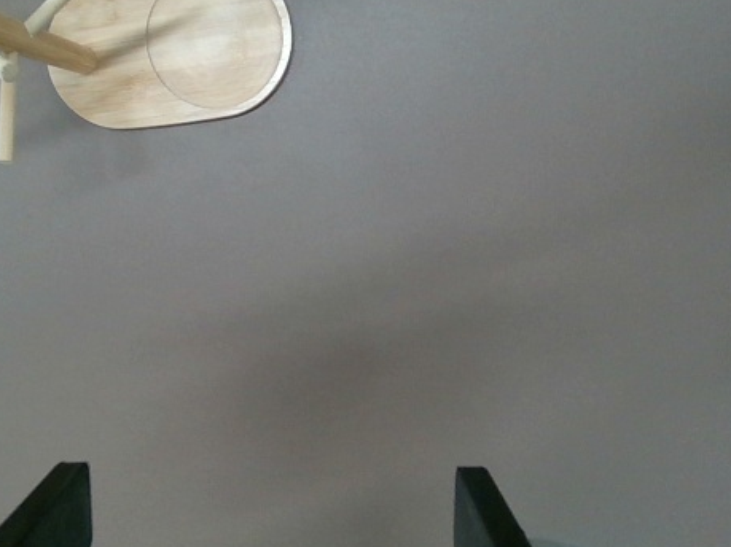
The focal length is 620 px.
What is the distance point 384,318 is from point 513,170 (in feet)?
0.581

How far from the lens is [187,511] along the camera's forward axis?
611 millimetres

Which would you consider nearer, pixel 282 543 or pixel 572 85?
pixel 572 85

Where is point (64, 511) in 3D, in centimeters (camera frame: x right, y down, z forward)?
(-6.6, 5.2, 13.2)

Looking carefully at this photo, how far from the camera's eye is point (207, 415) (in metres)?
0.592

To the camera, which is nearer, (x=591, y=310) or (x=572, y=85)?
(x=572, y=85)

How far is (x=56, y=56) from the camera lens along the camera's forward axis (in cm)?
44.6

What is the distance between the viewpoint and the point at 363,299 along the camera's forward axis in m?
0.576

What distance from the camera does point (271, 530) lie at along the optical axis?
0.619 metres

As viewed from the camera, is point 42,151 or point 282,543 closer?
point 42,151

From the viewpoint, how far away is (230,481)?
0.607 meters

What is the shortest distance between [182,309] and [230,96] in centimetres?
20.2

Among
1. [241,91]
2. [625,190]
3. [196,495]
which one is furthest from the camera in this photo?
[196,495]

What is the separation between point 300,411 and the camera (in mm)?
595

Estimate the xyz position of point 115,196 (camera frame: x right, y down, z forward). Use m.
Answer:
(-0.230, -0.071, 0.547)

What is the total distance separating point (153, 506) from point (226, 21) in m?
0.470

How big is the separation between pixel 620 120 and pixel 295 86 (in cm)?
28.7

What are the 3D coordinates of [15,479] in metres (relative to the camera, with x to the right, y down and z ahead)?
(-0.351, 0.207, 0.597)

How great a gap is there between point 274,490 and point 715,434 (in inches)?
16.70

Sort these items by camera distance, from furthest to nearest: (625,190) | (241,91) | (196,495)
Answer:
(196,495)
(625,190)
(241,91)

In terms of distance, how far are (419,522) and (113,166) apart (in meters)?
0.450

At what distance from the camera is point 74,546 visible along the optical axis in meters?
0.139

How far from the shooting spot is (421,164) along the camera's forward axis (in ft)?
1.817
